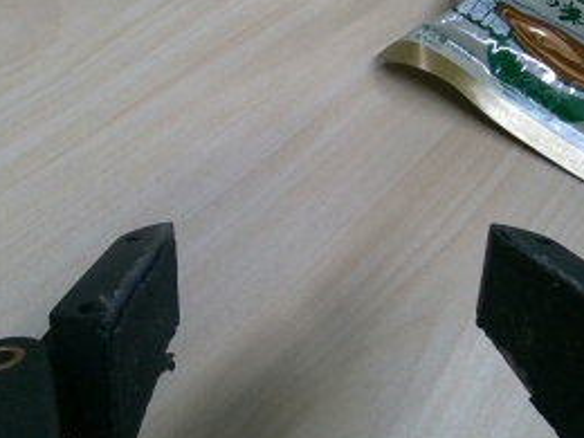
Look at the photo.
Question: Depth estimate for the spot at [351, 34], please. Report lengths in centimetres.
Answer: 20.8

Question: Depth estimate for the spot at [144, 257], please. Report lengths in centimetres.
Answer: 8.2

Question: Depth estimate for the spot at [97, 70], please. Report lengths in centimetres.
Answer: 17.7

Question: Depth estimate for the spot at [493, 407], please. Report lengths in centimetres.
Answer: 14.8

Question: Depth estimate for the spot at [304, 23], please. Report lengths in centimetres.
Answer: 20.7

